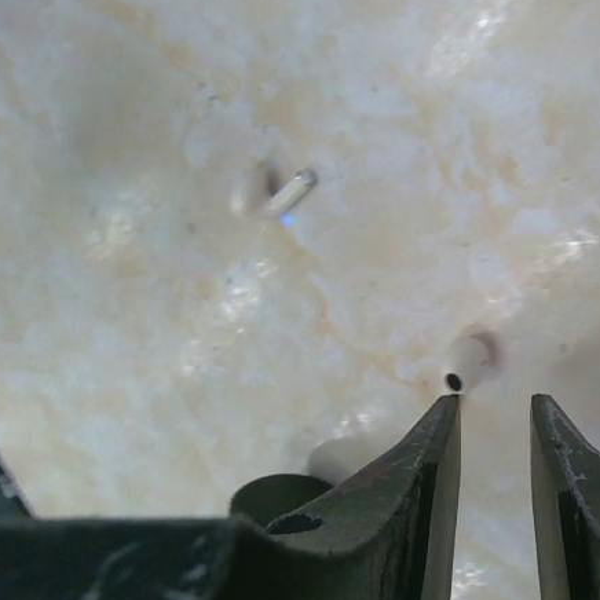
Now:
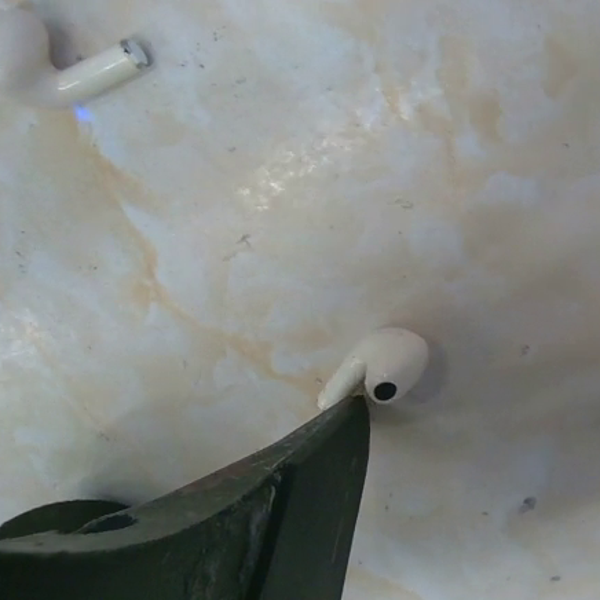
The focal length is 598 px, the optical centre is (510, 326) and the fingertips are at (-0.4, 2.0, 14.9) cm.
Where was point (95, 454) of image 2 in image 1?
[305, 444]
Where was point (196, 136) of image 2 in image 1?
[342, 221]
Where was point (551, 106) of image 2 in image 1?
[550, 152]
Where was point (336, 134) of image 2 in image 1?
[415, 204]
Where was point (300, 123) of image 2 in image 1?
[395, 200]
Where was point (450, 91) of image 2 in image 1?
[481, 158]
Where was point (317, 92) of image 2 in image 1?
[402, 179]
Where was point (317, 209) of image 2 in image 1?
[410, 257]
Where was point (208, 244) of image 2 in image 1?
[353, 290]
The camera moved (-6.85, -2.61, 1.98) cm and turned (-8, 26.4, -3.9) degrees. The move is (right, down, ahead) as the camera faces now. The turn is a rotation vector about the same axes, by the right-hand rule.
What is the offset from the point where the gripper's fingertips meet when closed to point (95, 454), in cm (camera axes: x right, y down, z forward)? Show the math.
In image 1: (305, 444)
Lens distortion: small
With the camera's turn undone = (305, 444) rotated by (8, -26.4, 3.9) degrees = (-94, 353)
Shift in x = -94 - 95 = -189 px
Pixels from centre = -94 - 510 = -604 px
Depth = (focal length × move right - pixels from centre × move ahead) / shift = (598 × (-6.85) - (-604) × 1.98) / (-189) = (-4096.3 - (-1195.92)) / (-189) = -2900.38 / (-189) = 15.3 cm
Right of the camera ≈ -10.8 cm
Down from the camera ≈ 3.3 cm
From the fingertips = (right, down, depth) - fingertips = (-10.8, 3.3, 15.3) - (-0.4, 2.0, 14.9) = (-10.4, 1.3, 0.4) cm
Between the fingers? no
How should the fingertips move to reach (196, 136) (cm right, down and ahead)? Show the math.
In image 1: (342, 221)
Lens distortion: small
With the camera's turn undone = (342, 221) rotated by (8, -26.4, 3.9) degrees = (-33, 57)
Shift in x = -33 - 196 = -229 px
Pixels from centre = -33 - 510 = -543 px
Depth = (focal length × move right - pixels from centre × move ahead) / shift = (598 × (-6.85) - (-543) × 1.98) / (-229) = (-4096.3 - (-1075.14)) / (-229) = -3021.16 / (-229) = 13.2 cm
Right of the camera = (x - centre x) × depth / focal length = (196 - 510) × 13.2 / 598 = -6.9 cm
Down from the camera = (y - centre y) × depth / focal length = (136 - 326) × 13.2 / 598 = -4.2 cm
From the fingertips = (right, down, depth) - fingertips = (-6.9, -4.2, 13.2) - (-0.4, 2.0, 14.9) = (-6.5, -6.2, -1.7) cm
Between the fingers? no
